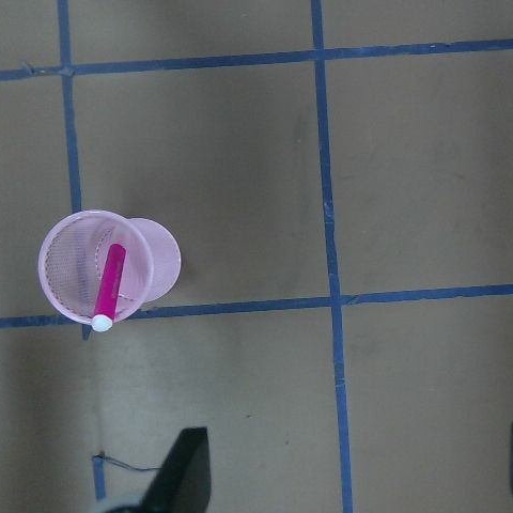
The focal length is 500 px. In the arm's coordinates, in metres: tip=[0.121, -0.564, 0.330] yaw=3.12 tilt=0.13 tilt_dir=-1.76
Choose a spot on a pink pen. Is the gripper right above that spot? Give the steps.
Pink pen: at (107, 299)
Where the gripper would land: (326, 319)
Error right in the picture ≈ -0.176 m
Error up in the picture ≈ 0.030 m
Picture right, in the arm's axes = (cos(yaw), sin(yaw)) = (cos(3.12), sin(3.12)) = (-1.000, 0.022)
Picture up, in the arm's axes = (-sin(yaw), cos(yaw)) = (-0.022, -1.000)
Move = error right · picture right + error up · picture up = -0.176 · (-1.000, 0.022) + 0.030 · (-0.022, -1.000) = (0.175, -0.034) m
Target = tip + move = (0.121, -0.564) + (0.175, -0.034) = (0.296, -0.598) m
Distance to move = √(0.175² + (-0.034)²) = 0.178 m
Lined up (within 0.02 m)? 0.178 ≥ 0.02, so no
